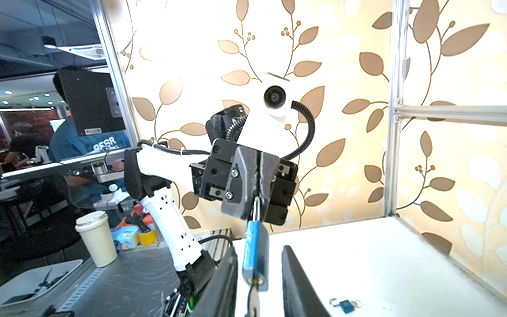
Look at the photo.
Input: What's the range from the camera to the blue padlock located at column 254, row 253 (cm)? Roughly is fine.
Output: It's 9 cm away.
